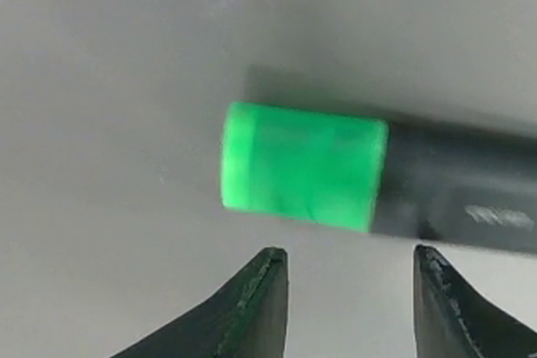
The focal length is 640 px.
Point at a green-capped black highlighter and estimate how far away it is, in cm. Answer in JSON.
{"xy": [453, 184], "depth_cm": 13.3}
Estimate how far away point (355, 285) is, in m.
0.17
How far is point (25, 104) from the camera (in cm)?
14.9
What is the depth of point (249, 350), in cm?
9.6
